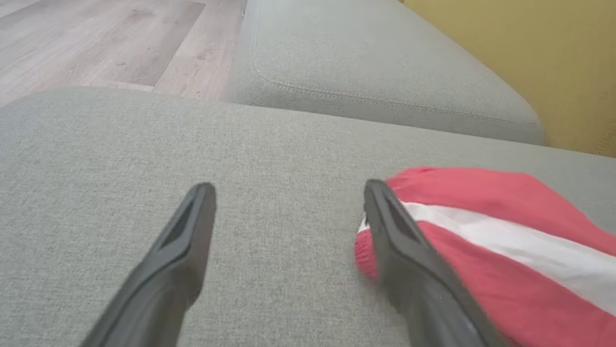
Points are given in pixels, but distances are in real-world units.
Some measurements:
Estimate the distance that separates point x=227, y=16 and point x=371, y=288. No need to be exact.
Straight line: 211 cm.

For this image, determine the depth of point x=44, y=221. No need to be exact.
Maybe 23 cm.

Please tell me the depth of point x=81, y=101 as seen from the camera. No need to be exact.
Depth: 37 cm.

